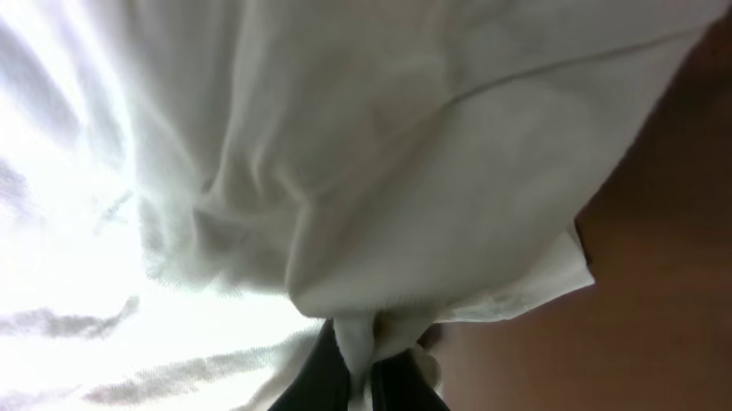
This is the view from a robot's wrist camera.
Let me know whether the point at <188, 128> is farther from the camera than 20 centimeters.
No
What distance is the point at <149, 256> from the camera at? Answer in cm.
The depth is 10.9 centimeters.
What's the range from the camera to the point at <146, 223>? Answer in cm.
10.5 centimeters or so.
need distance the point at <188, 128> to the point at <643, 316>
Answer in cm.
12.7 centimeters
